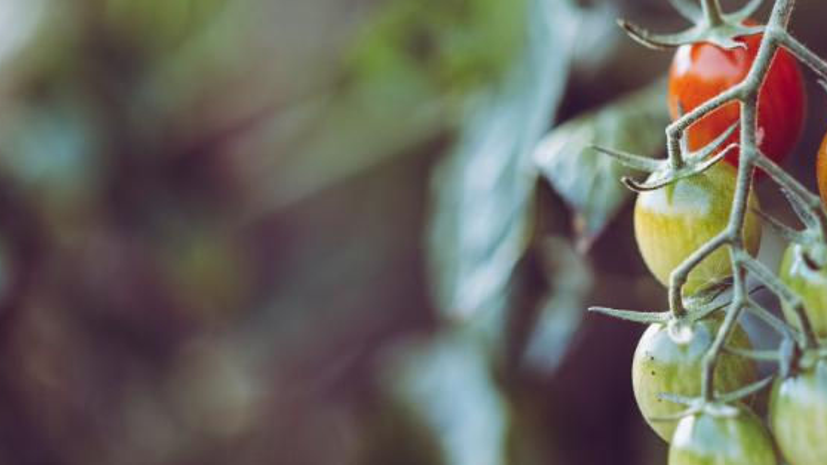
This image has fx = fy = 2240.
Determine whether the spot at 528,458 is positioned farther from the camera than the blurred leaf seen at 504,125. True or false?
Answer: True.
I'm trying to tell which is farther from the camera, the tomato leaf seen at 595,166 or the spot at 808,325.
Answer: tomato leaf seen at 595,166
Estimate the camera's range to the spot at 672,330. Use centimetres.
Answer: 39.3
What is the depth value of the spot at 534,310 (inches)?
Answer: 22.9
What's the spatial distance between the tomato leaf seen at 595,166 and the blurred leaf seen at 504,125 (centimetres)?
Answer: 8.8
